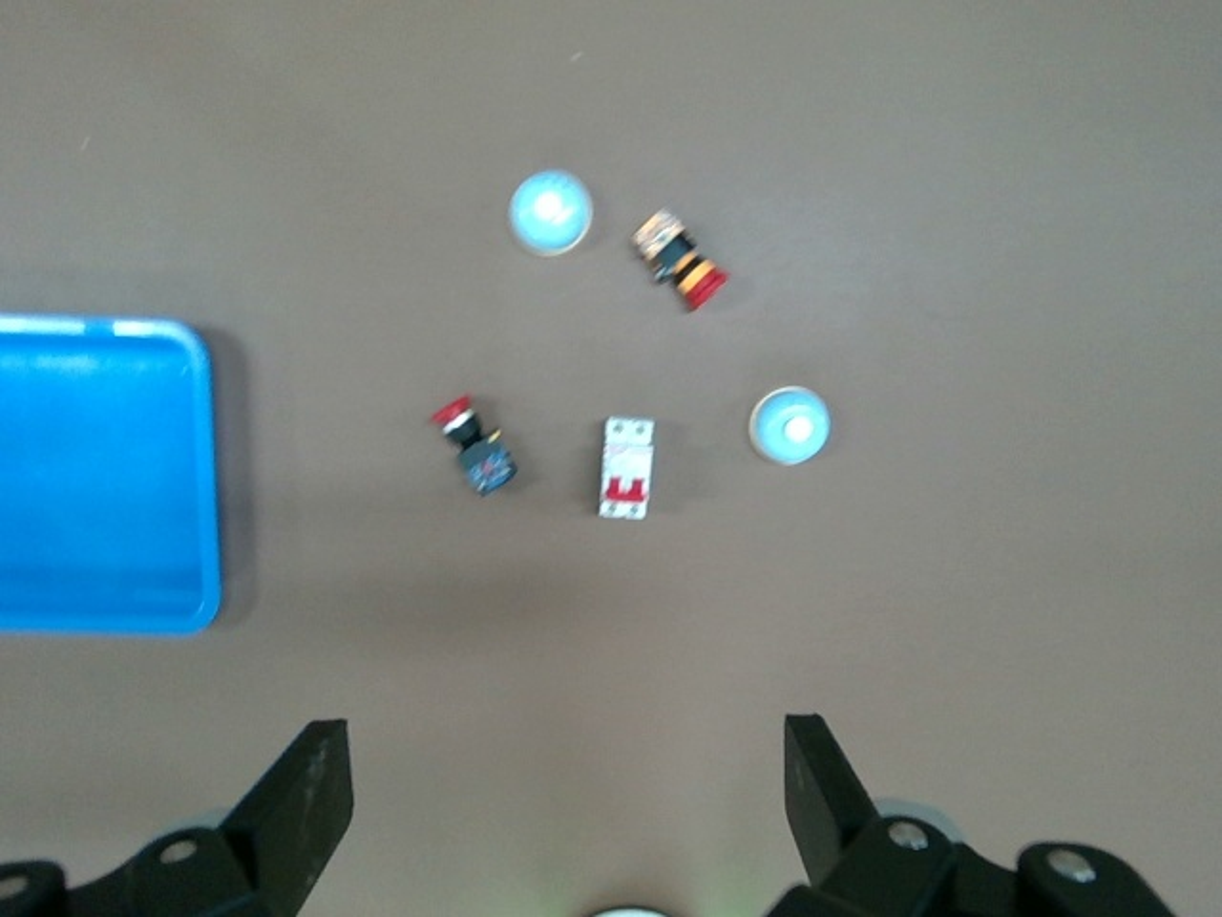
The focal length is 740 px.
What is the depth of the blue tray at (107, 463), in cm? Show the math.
True span ≈ 26.0 cm
Edges: (110, 319), (110, 631)
Span in pixels = 631 - 319 = 312 px
Distance = focal length · true span / span in pixels = 740 · 26.0 / 312 = 61.7 cm
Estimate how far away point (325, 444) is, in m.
0.63
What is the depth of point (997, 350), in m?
0.61
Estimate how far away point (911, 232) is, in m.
0.60
